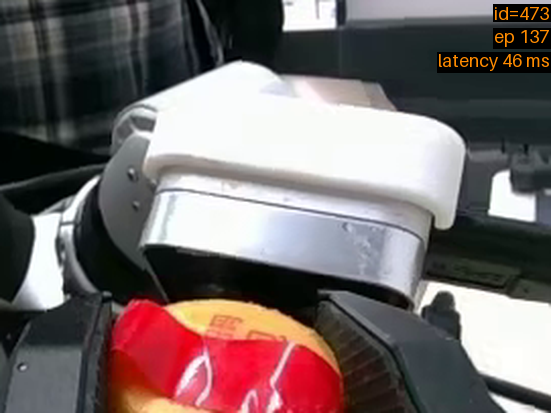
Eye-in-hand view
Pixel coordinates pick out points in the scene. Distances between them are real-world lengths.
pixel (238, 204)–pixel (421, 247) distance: 25 mm
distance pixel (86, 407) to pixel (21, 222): 268 mm
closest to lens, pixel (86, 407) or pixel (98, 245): pixel (86, 407)
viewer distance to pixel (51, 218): 328 mm
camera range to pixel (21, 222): 321 mm
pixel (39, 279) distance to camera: 320 mm
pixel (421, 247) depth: 113 mm
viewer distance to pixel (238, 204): 114 mm
